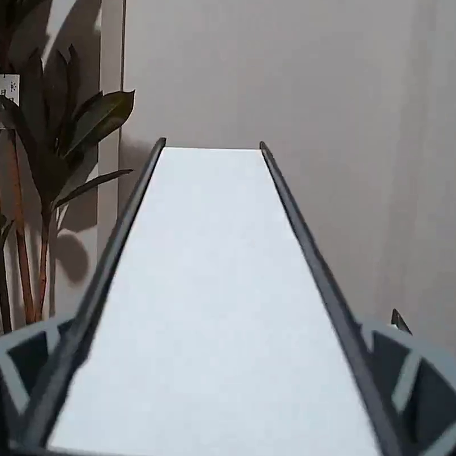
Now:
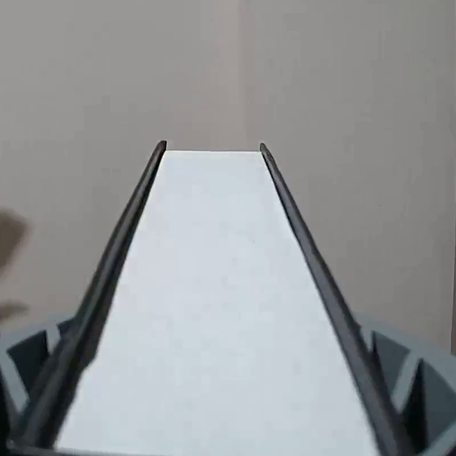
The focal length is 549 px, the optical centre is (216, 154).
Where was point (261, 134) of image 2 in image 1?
[429, 98]
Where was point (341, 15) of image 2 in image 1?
out of view
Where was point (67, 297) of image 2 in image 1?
hidden
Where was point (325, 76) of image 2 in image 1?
out of view
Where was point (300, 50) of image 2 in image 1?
out of view
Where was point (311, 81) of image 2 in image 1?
out of view
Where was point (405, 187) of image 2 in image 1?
out of view
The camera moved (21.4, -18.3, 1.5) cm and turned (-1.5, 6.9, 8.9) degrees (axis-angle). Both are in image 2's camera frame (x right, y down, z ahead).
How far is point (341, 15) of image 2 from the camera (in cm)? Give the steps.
Same point in image 1: out of view, so can't triangulate
Depth by eye ≈ 127.1 cm
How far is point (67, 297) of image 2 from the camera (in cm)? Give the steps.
Same point in image 1: hidden, so can't triangulate
Depth by eye ≈ 159.6 cm
